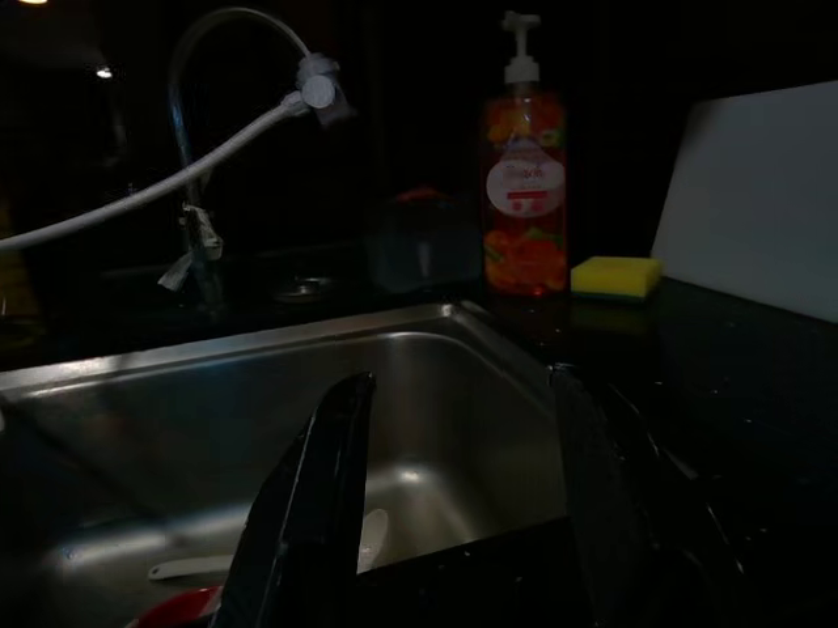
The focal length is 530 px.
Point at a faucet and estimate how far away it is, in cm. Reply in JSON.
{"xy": [321, 92], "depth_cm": 48.7}
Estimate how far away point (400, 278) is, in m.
0.652
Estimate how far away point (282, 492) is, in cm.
7.4
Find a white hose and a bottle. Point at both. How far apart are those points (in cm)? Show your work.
White hose: at (292, 105), depth ~ 48.8 cm
Bottle: at (525, 209), depth ~ 56.7 cm
Gap across the image ~ 24.3 cm
Depth gap = 56.7 - 48.8 = 7.9 cm
Distance = sqrt(gap across the image**2 + depth gap**2) = sqrt(24.3**2 + 7.9**2) = 25.6 cm
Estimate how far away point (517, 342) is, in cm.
50.5
